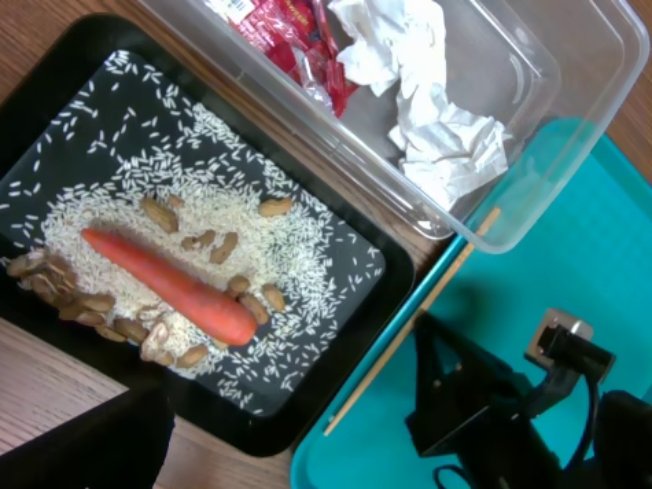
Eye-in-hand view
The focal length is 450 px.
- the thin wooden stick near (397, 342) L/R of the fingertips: right
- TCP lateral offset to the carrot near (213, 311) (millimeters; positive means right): -118
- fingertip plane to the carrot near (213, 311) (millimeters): 186
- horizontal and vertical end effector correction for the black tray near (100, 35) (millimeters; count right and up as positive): -181, 71
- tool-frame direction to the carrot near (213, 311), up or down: down
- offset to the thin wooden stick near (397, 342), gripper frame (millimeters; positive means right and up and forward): 11, -164, 231
